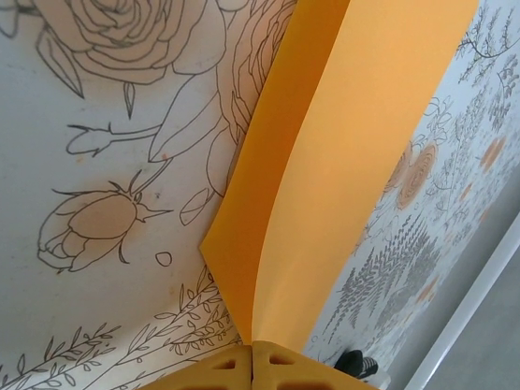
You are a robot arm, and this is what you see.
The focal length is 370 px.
Lateral offset, tool tip to the paper at <296, 248>?
Answer: 1.3 cm right.
What's the image-vertical offset of the paper at <296, 248> from the gripper's line in the wrist camera?
Answer: 1.8 cm up.
From the fingertips, how far forward (along the gripper axis) is the paper at <296, 248>?
[A] 0.6 cm [B] 2.6 cm [C] 1.2 cm [D] 0.3 cm
Answer: B
